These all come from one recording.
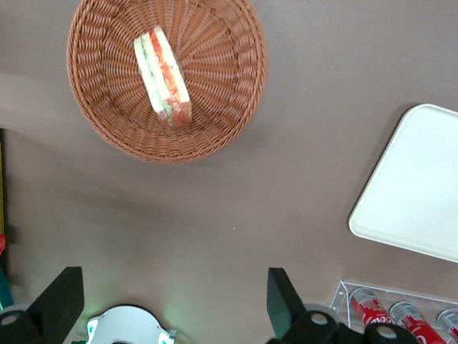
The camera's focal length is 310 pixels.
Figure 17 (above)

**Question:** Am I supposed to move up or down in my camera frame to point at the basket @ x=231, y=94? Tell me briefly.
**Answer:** Looks like up.

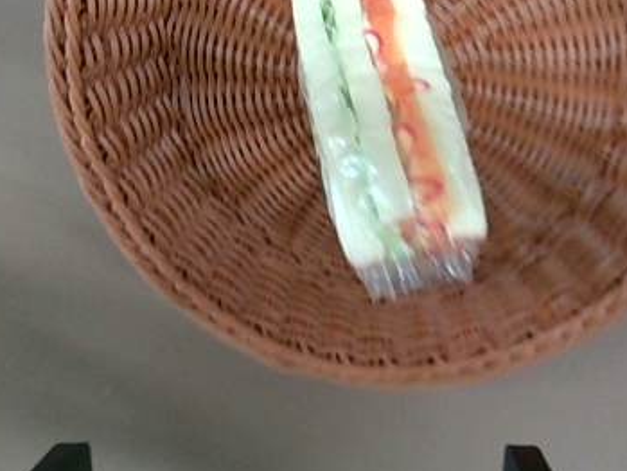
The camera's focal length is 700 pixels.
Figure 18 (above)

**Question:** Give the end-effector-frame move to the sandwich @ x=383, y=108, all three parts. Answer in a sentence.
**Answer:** Move the gripper 0.023 m to the right, 0.081 m up and 0.097 m forward.

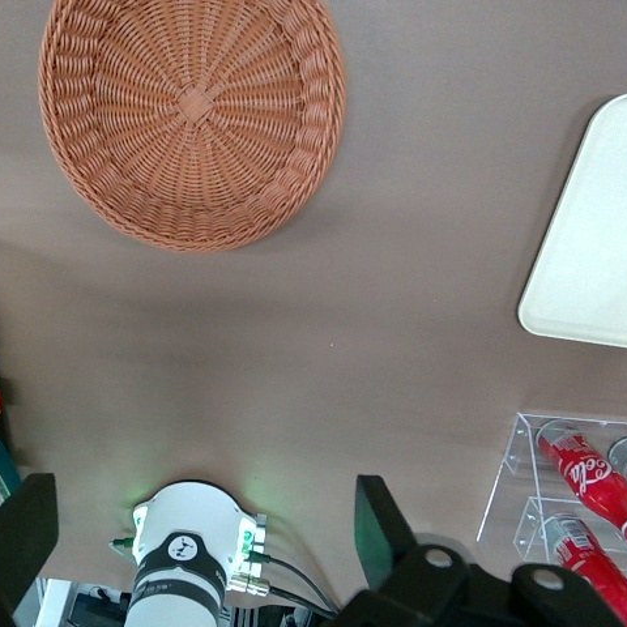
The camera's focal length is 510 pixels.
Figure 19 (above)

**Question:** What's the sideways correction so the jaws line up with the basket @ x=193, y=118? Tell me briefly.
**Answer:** 0.041 m to the left.

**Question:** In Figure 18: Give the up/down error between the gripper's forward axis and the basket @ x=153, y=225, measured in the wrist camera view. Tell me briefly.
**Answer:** A correction of 0.028 m up.

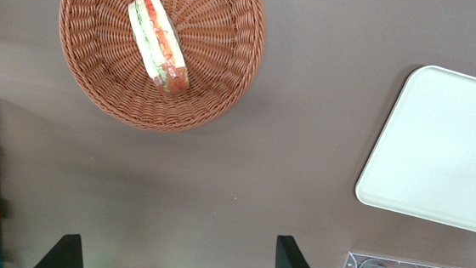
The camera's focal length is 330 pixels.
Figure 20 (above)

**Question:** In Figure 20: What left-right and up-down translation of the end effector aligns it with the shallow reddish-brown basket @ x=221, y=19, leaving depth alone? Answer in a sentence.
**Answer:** Shift it 0.037 m to the right and 0.167 m up.

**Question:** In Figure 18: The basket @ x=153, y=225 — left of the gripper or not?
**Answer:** yes

